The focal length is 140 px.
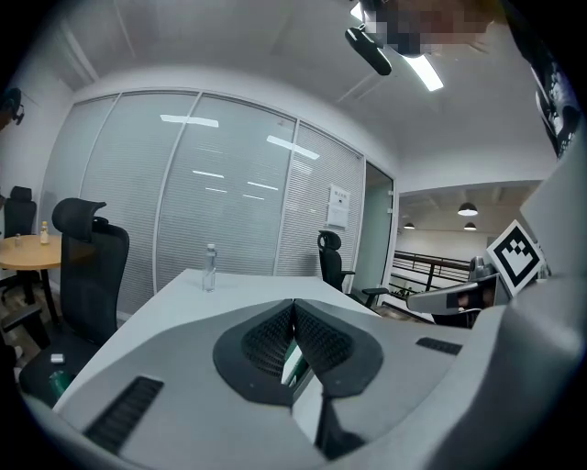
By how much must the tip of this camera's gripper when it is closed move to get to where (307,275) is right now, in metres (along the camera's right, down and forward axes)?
(0.179, 0.407, 1.342)

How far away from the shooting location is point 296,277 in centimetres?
104.3

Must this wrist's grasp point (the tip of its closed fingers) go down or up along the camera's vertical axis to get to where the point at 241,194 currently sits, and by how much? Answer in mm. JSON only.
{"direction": "up", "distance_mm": 400}

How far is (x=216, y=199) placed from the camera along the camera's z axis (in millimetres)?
1079

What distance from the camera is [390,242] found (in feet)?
6.883

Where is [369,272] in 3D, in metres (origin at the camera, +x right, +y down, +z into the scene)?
(1.343, 0.663, 2.127)

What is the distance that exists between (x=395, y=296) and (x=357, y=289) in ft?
3.488

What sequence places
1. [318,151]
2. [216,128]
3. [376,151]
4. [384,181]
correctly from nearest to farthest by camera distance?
1. [216,128]
2. [318,151]
3. [376,151]
4. [384,181]

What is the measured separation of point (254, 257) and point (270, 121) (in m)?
1.400

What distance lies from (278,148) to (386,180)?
6.752ft

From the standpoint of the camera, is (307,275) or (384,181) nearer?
(307,275)

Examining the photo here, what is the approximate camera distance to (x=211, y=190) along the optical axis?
105.5 cm

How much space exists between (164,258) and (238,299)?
889mm

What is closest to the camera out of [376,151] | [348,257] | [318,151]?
[318,151]

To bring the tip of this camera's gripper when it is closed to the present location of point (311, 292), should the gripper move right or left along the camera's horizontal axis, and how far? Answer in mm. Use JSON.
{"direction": "right", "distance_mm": 119}

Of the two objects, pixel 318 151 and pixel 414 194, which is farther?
pixel 414 194

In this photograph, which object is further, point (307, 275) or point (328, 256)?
point (307, 275)

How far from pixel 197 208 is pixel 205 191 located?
16.3cm

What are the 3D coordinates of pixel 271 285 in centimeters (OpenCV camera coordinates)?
(-11.9, 32.3, 81.2)

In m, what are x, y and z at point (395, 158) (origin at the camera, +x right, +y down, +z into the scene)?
(2.040, -1.456, 2.101)

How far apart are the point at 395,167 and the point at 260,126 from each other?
2.468 m

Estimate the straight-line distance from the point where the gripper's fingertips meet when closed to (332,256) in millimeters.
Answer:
979

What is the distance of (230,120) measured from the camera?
1062mm

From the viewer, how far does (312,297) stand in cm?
71.9

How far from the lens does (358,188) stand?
1.706 metres

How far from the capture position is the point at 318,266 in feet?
4.925

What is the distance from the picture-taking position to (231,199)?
112.5 cm
